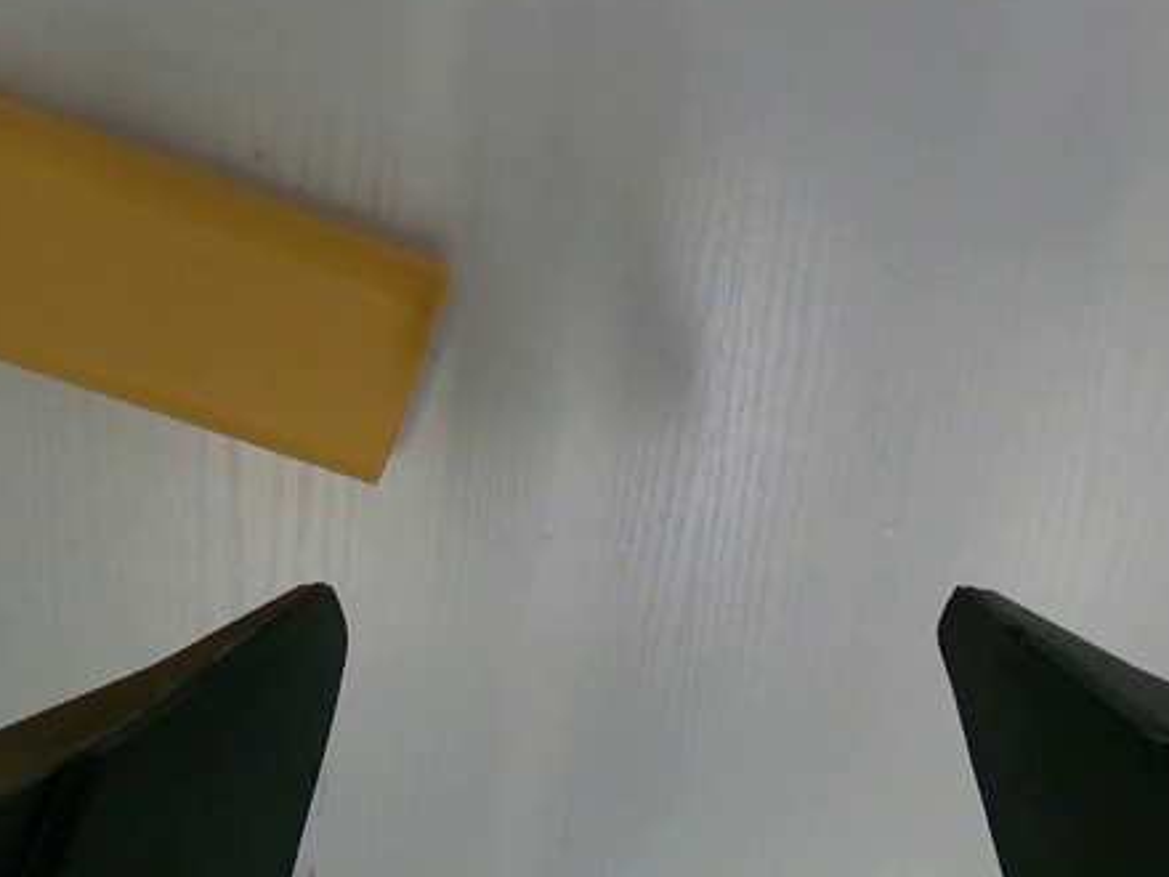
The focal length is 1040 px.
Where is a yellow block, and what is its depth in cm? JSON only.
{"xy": [1, 229], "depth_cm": 21.0}
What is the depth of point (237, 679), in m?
0.114
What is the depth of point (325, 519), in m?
0.257
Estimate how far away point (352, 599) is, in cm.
26.4
